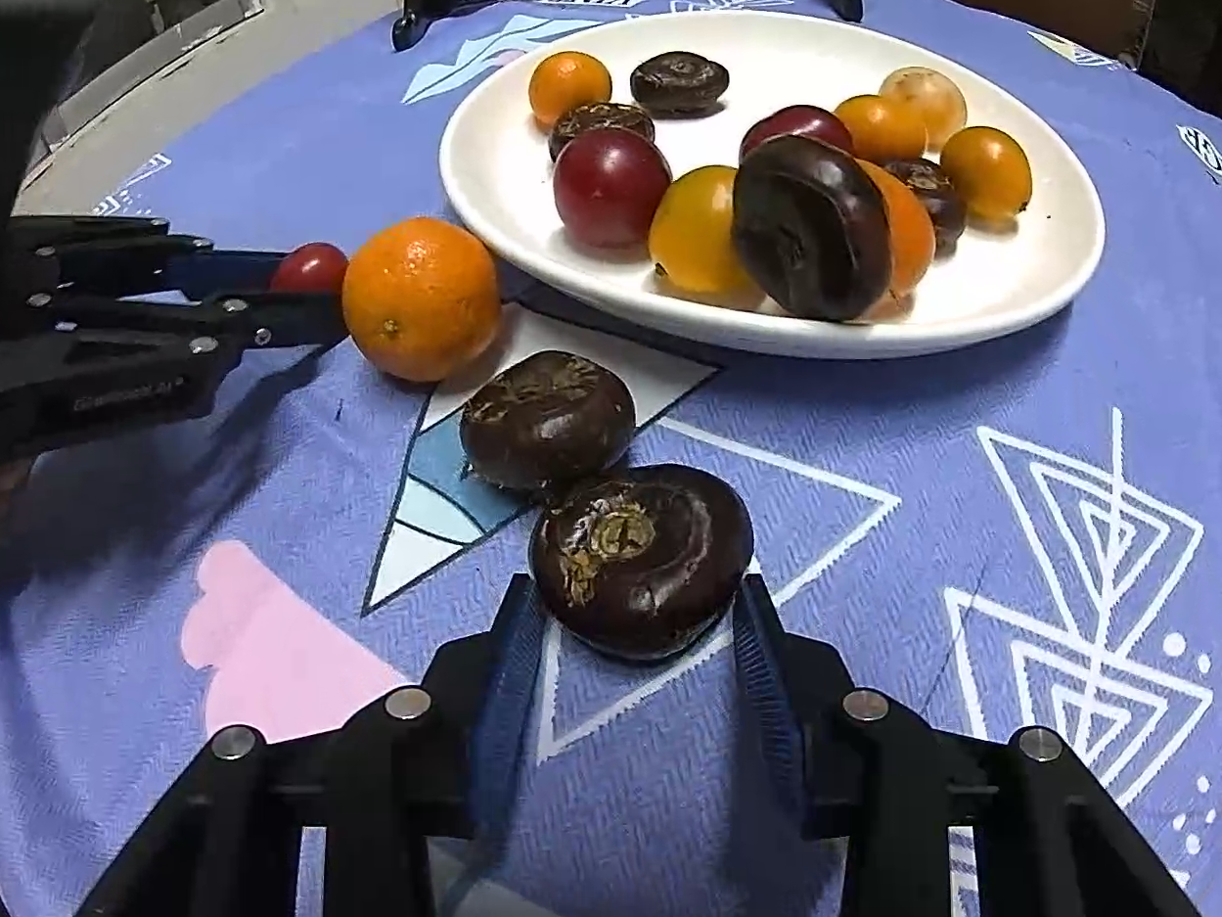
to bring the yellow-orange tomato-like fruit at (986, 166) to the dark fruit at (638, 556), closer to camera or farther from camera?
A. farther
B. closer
B. closer
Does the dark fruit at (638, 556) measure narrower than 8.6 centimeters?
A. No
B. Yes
B. Yes
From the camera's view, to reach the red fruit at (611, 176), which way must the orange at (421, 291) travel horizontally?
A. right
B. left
A. right
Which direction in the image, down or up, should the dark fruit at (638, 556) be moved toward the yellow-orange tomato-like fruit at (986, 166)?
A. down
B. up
B. up
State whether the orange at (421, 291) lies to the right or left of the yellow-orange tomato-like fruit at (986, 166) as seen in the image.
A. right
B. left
B. left
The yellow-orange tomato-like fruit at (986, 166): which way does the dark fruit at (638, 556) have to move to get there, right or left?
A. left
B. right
B. right
